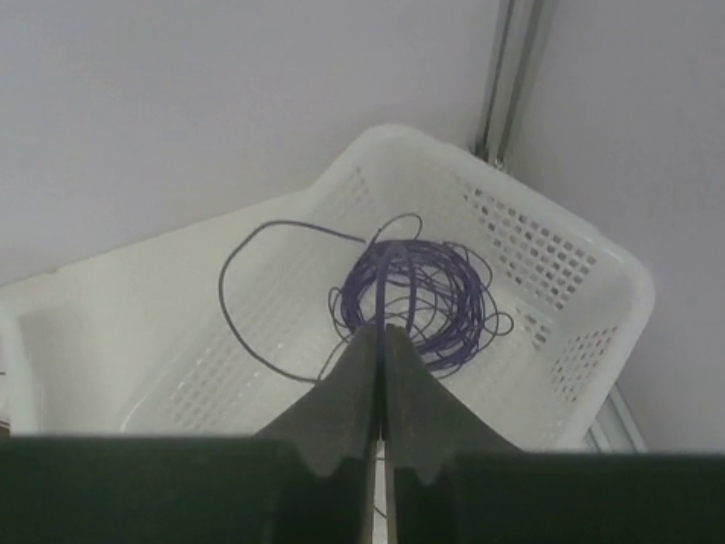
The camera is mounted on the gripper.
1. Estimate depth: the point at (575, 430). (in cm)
Estimated at 38.9 centimeters.
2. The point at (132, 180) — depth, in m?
Close to 0.506 meters.
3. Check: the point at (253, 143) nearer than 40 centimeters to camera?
No
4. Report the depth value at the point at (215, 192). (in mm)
557 millimeters from the camera.
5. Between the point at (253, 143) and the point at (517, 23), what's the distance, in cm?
Roughly 23.9 centimeters in a straight line.
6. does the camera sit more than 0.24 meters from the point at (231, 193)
Yes
